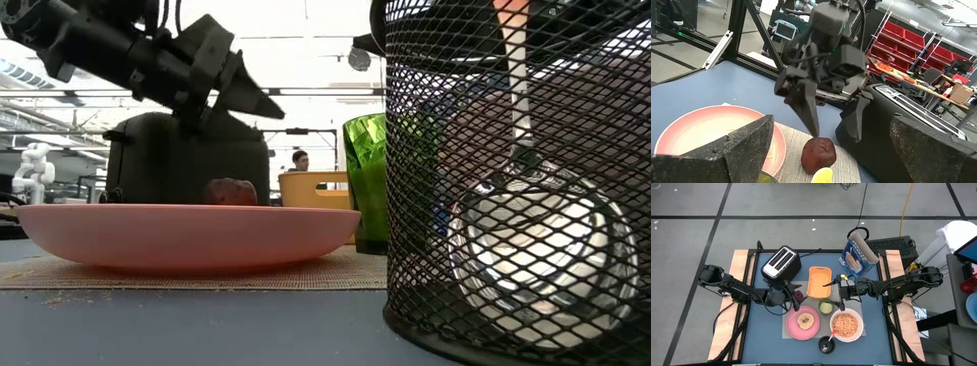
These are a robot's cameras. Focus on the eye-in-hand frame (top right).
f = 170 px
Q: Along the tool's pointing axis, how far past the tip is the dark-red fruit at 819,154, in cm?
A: Ignoring sideways offset, the dark-red fruit at 819,154 is ahead of the fingertips along the approach axis by 13.9 cm.
